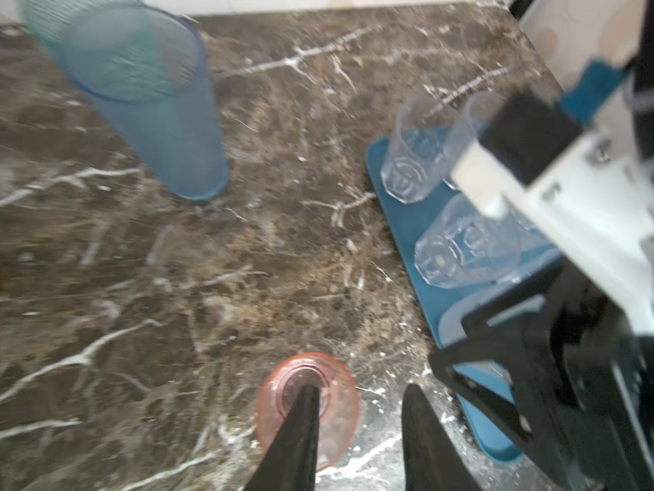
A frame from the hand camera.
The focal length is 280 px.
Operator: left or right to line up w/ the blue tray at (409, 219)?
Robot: Right.
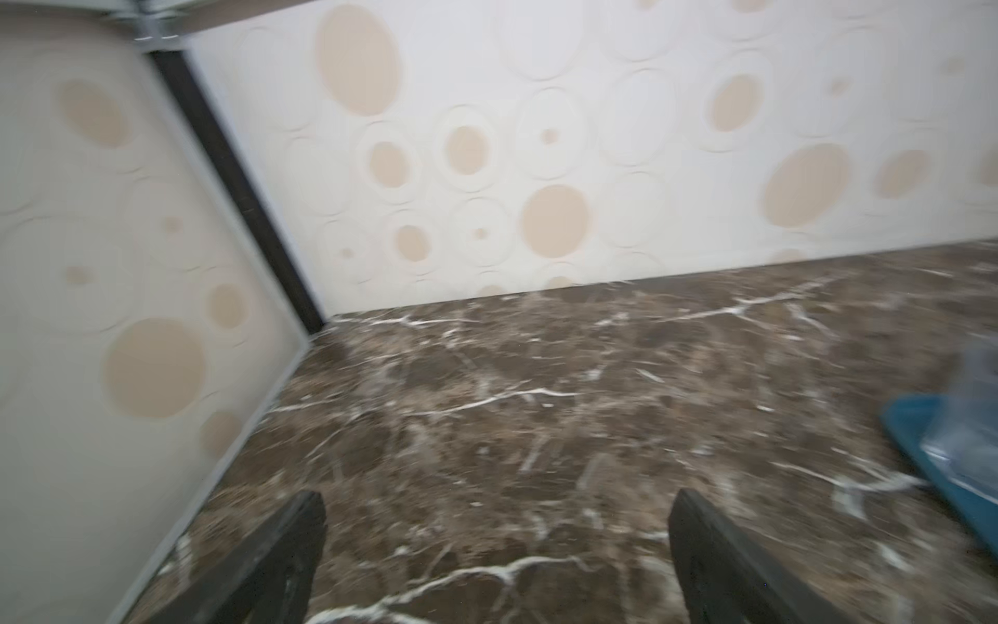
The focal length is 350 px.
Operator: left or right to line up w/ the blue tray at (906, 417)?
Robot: Right.
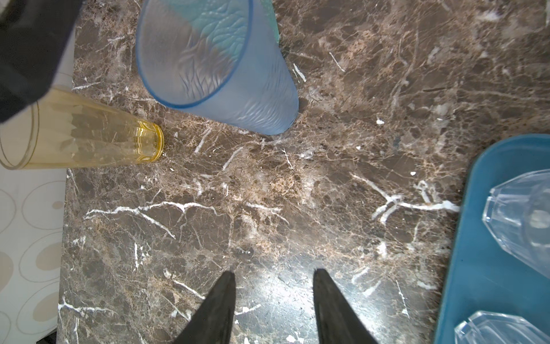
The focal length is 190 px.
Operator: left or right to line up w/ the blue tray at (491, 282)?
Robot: Right.
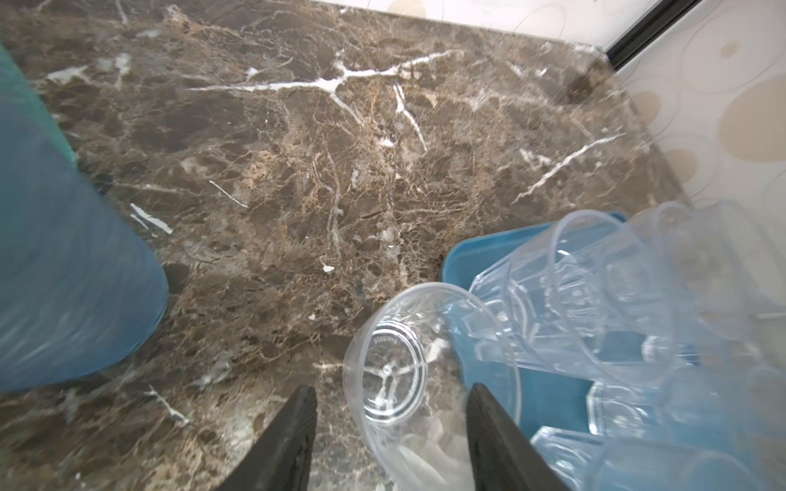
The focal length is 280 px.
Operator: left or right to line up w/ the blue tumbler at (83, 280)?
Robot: Left.
